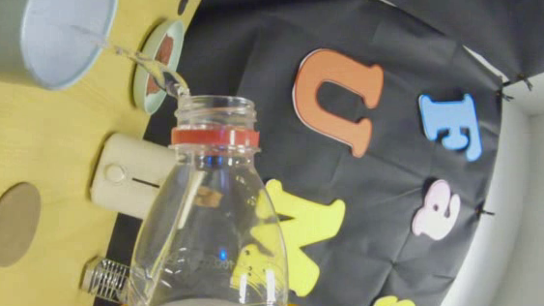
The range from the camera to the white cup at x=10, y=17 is 7.0 centimeters.
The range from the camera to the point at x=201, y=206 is 9.9 centimeters.
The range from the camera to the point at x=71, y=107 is 31.3 centimeters.
